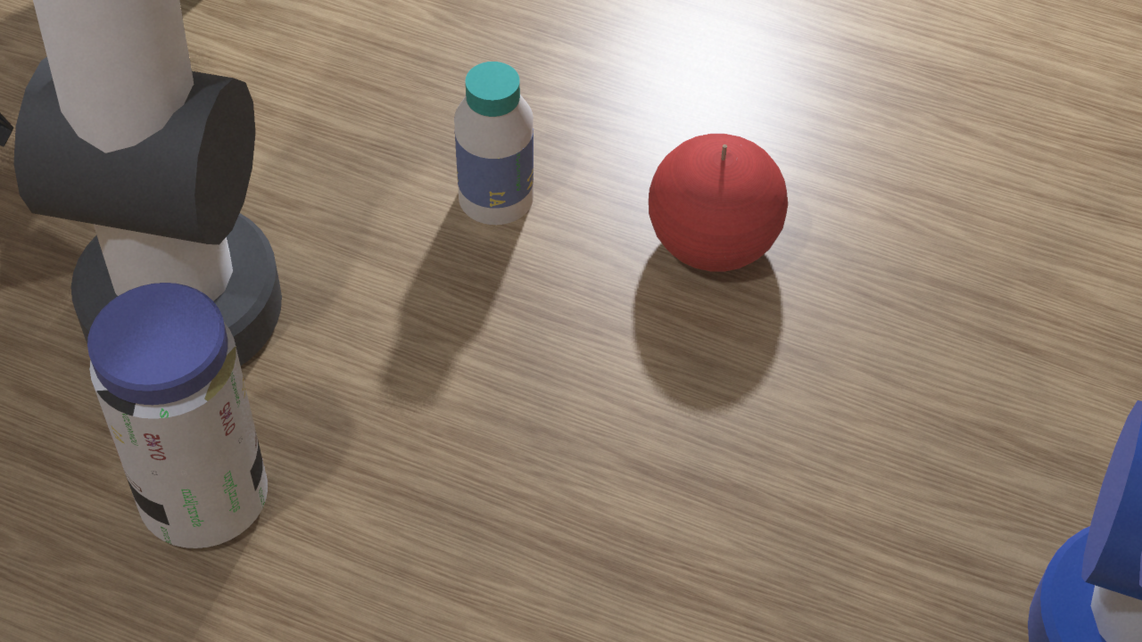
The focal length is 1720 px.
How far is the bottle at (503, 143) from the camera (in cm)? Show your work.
Real span ≈ 4.4 cm
Edges: (455, 143), (533, 143)
Apparent span = 533 − 455 = 78 px
Depth = focal length × real span / apparent span = 1720 × 4.4 / 78 = 97.0 cm
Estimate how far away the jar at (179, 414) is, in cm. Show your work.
Real span ≈ 6.4 cm
Edges: (112, 437), (246, 393)
Apparent span = √((246 − 112)² + (437 − 393)²) = 141 px
Depth = focal length × real span / apparent span = 1720 × 6.4 / 141 = 78.1 cm
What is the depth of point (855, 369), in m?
0.948
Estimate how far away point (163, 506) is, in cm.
83.8
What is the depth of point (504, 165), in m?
0.968
